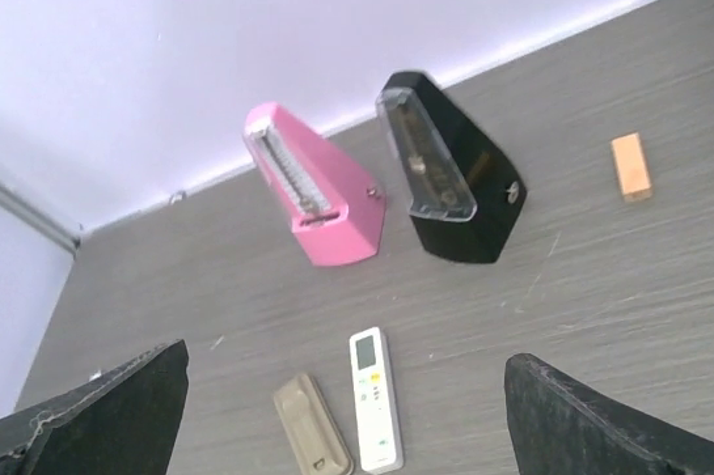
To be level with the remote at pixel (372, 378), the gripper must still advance 217 millimetres.
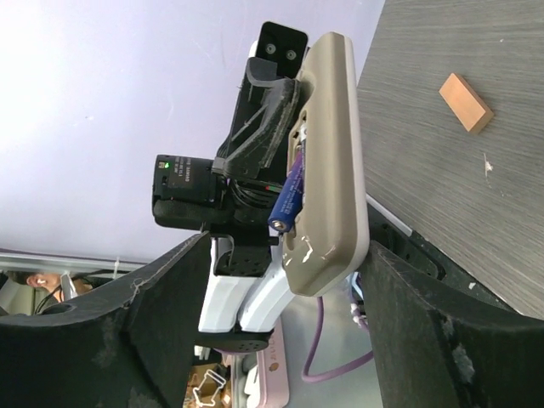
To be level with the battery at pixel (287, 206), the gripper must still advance 14 millimetres.
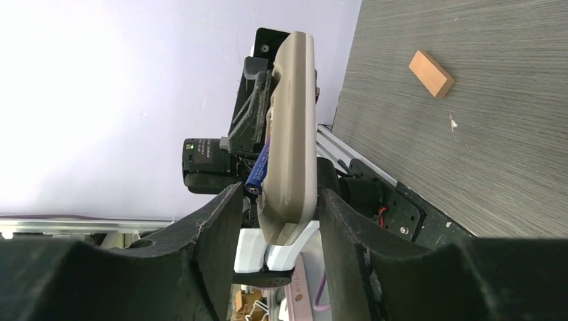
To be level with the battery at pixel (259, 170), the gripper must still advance 10 millimetres.
